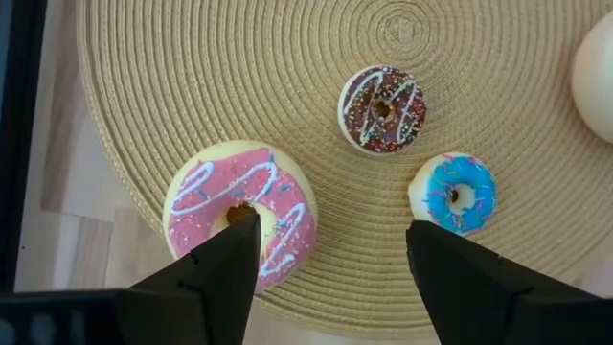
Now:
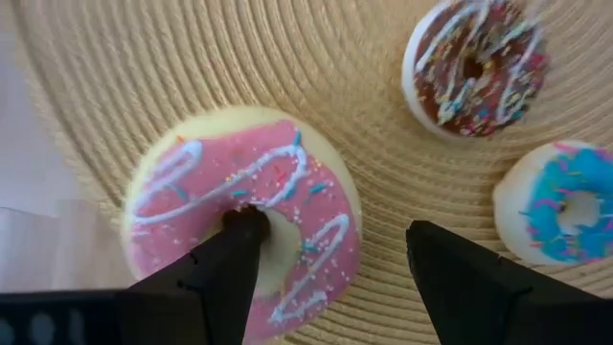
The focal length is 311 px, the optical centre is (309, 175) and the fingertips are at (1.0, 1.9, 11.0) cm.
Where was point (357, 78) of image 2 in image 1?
[312, 118]
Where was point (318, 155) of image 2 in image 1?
[284, 167]
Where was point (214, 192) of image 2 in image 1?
[221, 193]
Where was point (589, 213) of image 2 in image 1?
[468, 198]
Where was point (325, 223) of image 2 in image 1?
[290, 209]
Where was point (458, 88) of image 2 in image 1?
[370, 123]
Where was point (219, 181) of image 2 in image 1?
[225, 186]
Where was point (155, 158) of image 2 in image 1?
[185, 174]
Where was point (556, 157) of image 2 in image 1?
[441, 163]
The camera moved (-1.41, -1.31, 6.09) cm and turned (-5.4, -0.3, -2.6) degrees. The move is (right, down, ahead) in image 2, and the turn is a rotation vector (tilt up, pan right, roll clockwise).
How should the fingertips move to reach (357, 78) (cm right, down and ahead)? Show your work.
In image 1: (312, 118)
Lens distortion: small
With the camera's turn undone = (312, 118) rotated by (5.4, 0.3, 2.6) degrees = (317, 87)
Disparity in x = 317 − 357 = -40 px
Pixels from centre = 317 − 309 = 8 px
Depth = (focal length × move right − pixels from centre × move ahead) / disparity = (311 × (-1.41) − 8 × 6.09) / (-40) = (-438.51 − 48.72) / (-40) = -487.23 / (-40) = 12.2 cm
Right of the camera = (x − centre x) × depth / focal length = (357 − 309) × 12.2 / 311 = 1.9 cm
Down from the camera = (y − centre y) × depth / focal length = (78 − 175) × 12.2 / 311 = -3.8 cm
From the fingertips = (right, down, depth) − fingertips = (1.9, -3.8, 12.2) − (1.0, 1.9, 11.0) = (0.9, -5.7, 1.2) cm
If I closed now, would that point be between the fingertips? no
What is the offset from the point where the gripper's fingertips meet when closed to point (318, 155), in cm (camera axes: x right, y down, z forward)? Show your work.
In image 1: (284, 167)
Lens distortion: small
With the camera's turn undone = (284, 167) rotated by (5.4, 0.3, 2.6) degrees = (287, 136)
Disparity in x = 287 − 318 = -31 px
Pixels from centre = 287 − 309 = -22 px
Depth = (focal length × move right − pixels from centre × move ahead) / disparity = (311 × (-1.41) − (-22) × 6.09) / (-31) = (-438.51 − (-133.98)) / (-31) = -304.53 / (-31) = 9.8 cm
Right of the camera = (x − centre x) × depth / focal length = (318 − 309) × 9.8 / 311 = 0.3 cm
Down from the camera = (y − centre y) × depth / focal length = (155 − 175) × 9.8 / 311 = -0.6 cm
From the fingertips = (right, down, depth) − fingertips = (0.3, -0.6, 9.8) − (1.0, 1.9, 11.0) = (-0.7, -2.5, -1.2) cm
If I closed now, would that point be between the fingertips? no
